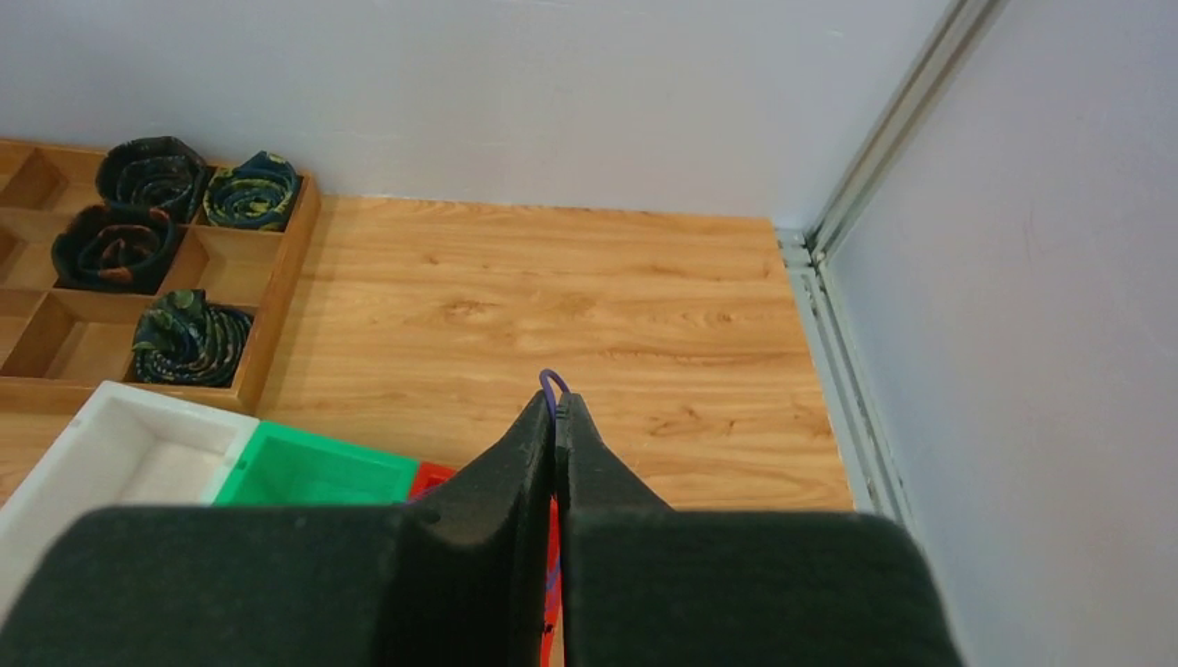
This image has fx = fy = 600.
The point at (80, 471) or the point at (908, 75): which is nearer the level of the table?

the point at (80, 471)

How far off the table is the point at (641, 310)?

0.0 cm

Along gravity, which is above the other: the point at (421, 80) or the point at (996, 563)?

the point at (421, 80)

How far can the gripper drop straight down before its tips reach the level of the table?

36.5 cm

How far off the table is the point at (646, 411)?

0.0 cm

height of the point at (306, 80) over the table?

14.1 cm

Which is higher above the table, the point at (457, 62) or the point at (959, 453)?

the point at (457, 62)

